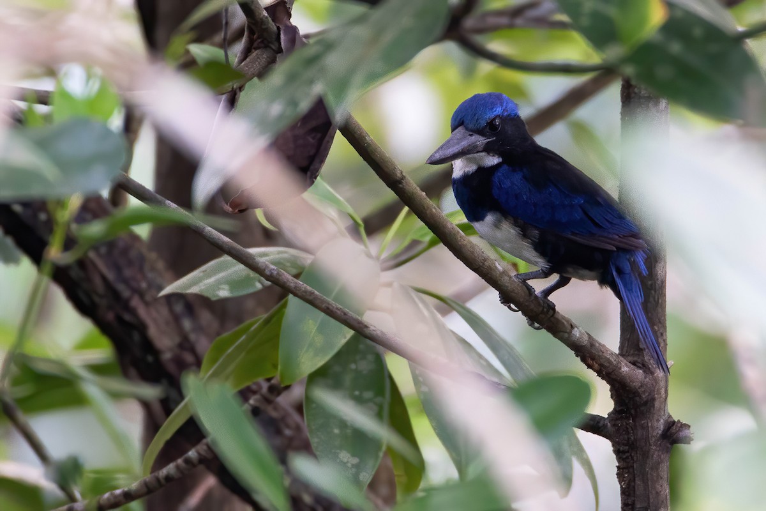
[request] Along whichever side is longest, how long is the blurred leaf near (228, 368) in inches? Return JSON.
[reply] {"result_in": 4.8}
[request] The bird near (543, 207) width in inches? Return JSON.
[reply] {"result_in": 2.9}
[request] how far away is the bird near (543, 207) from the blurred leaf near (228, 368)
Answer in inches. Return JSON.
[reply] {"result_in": 9.9}
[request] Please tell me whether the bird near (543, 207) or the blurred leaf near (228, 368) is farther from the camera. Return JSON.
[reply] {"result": "bird"}
